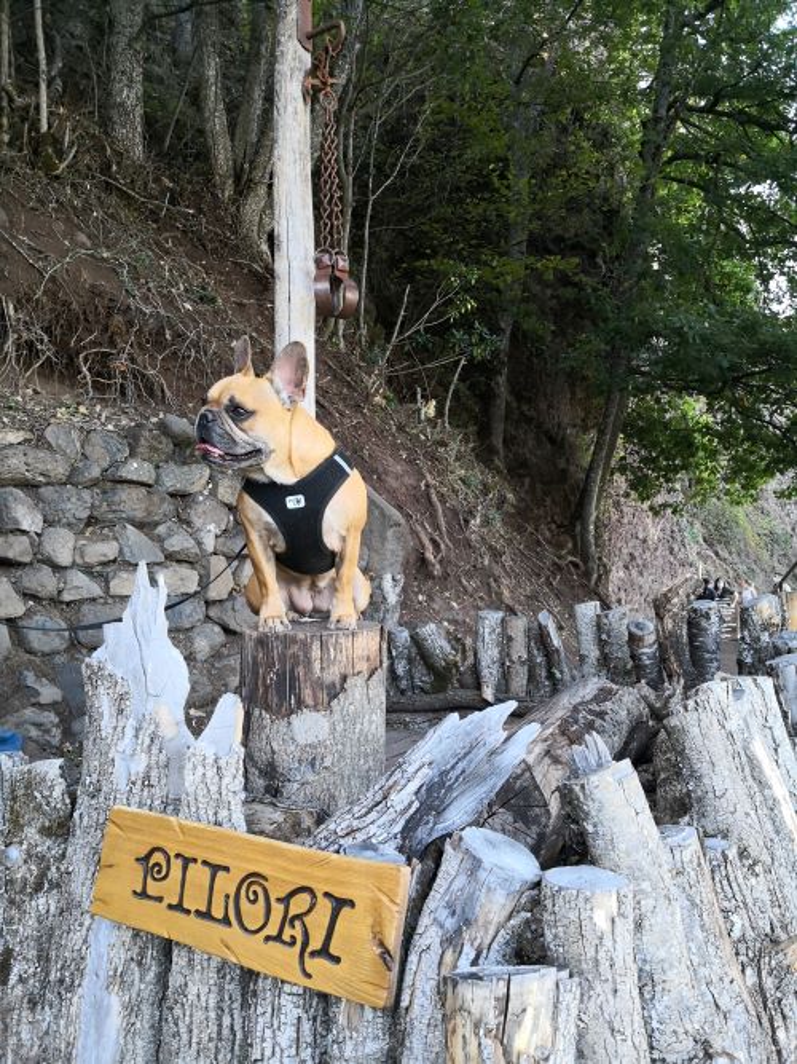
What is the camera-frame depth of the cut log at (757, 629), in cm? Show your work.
Edges: (762, 594), (759, 674)
True size across the line of sight: about 34.5 cm
Size in the image = sqrt((762 - 759)^2 + (674 - 594)^2) = 80 px
Focal length: about 970 px
Distance from the camera = focal length * true size / size in the image = 970 * 34.5 / 80 = 418.3 cm
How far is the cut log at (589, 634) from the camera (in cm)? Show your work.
Edges: (587, 601), (589, 677)
True size across the line of sight: about 34.9 cm
Size in the image = sqrt((589 - 587)^2 + (677 - 601)^2) = 76 px
Distance from the camera = focal length * true size / size in the image = 970 * 34.9 / 76 = 445.4 cm
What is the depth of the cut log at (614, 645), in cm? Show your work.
Edges: (612, 609), (619, 683)
True size across the line of sight: about 34.3 cm
Size in the image = sqrt((619 - 612)^2 + (683 - 609)^2) = 74 px
Distance from the camera = focal length * true size / size in the image = 970 * 34.3 / 74 = 449.6 cm
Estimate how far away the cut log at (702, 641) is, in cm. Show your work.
Edges: (702, 600), (706, 681)
True size across the line of sight: about 35.1 cm
Size in the image = sqrt((706 - 702)^2 + (681 - 600)^2) = 81 px
Distance from the camera = focal length * true size / size in the image = 970 * 35.1 / 81 = 420.3 cm
